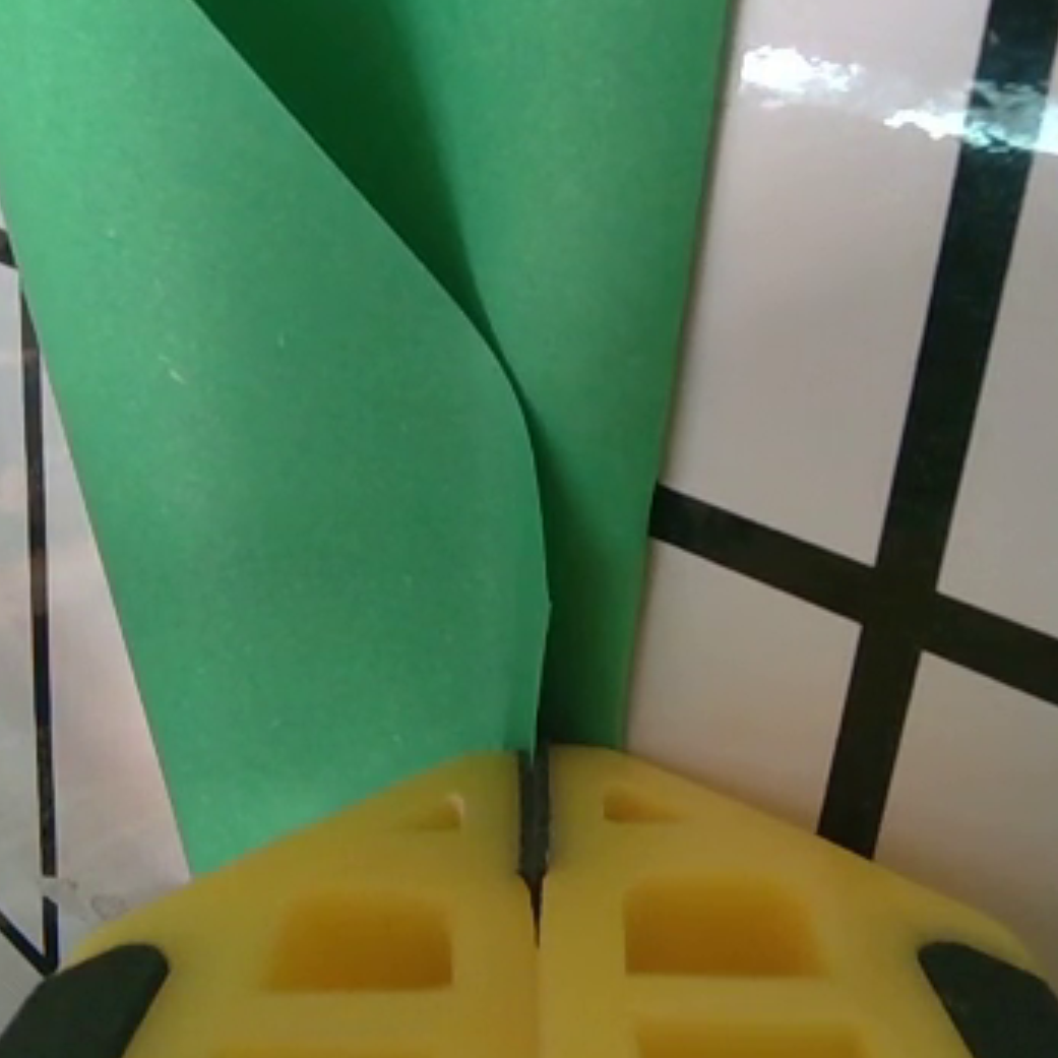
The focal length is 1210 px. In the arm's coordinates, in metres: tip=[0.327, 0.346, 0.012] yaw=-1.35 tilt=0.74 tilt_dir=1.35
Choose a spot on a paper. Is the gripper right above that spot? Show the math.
Paper: at (361, 239)
Going straight down, the gripper lands at: (559, 802)
Gap right in the image ≈ -0.010 m
Gap up in the image ≈ 0.045 m
Image right, in the arm's axes = (cos(yaw), sin(yaw)) = (cos(-1.35), sin(-1.35)) = (0.219, -0.976)
Image up, in the arm's axes = (-sin(yaw), cos(yaw)) = (0.976, 0.219)
Move = gap right × image right + gap up × image up = -0.010 × (0.219, -0.976) + 0.045 × (0.976, 0.219) = (0.042, 0.020) m
New position = tip + move = (0.327, 0.346) + (0.042, 0.020) = (0.369, 0.366) m
Distance to move = √(0.042² + 0.020²) = 0.047 m
Lined up (within 0.02 m)? 0.047 ≥ 0.02, so no
